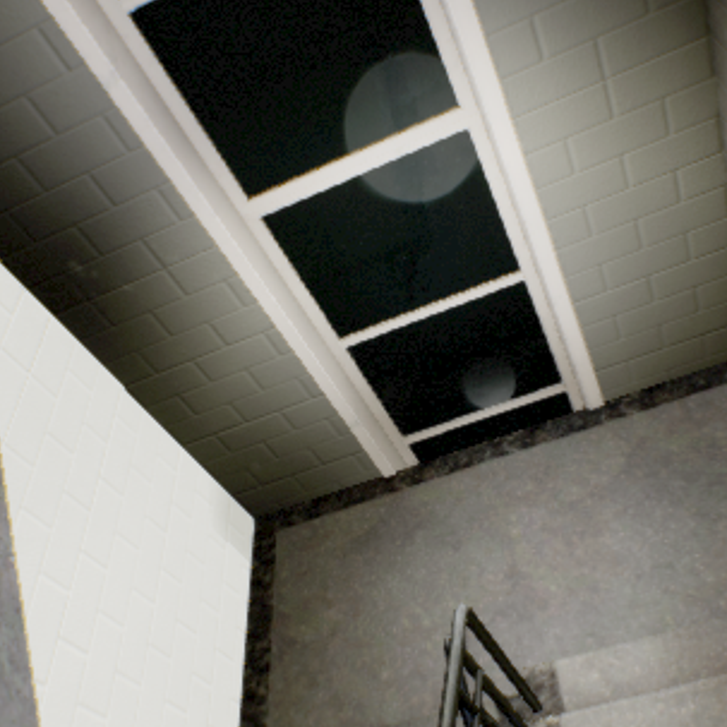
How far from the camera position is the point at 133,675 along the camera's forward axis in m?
3.23

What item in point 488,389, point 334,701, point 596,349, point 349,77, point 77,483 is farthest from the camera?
point 488,389

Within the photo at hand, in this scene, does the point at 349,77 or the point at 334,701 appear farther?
the point at 334,701

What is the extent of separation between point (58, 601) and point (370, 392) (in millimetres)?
1931

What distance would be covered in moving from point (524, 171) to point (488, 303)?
860 mm

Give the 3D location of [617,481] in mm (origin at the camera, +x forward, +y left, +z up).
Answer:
(3782, -1307, -613)

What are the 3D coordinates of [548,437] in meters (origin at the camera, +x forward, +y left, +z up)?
(4.17, -1.04, -0.43)

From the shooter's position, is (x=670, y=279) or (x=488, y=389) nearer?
(x=670, y=279)

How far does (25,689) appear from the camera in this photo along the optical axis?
33.0 inches

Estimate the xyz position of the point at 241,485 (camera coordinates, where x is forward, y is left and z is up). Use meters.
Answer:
(4.54, 0.70, -0.75)

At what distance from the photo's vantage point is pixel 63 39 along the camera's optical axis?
9.55 feet

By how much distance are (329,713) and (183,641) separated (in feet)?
2.58

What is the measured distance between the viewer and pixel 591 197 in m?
3.35

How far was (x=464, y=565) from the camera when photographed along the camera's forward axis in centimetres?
384

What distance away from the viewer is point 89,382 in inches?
148

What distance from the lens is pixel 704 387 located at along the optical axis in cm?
394

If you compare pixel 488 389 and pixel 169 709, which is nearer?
pixel 169 709

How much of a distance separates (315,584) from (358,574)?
0.87 feet

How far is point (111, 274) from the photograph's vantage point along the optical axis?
3555 mm

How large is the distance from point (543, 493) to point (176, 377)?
1977 mm

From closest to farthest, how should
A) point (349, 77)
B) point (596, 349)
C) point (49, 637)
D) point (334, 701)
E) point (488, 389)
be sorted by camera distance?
1. point (49, 637)
2. point (349, 77)
3. point (334, 701)
4. point (596, 349)
5. point (488, 389)

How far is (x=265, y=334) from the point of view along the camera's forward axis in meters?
3.80

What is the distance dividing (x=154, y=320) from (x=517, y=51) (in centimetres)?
198
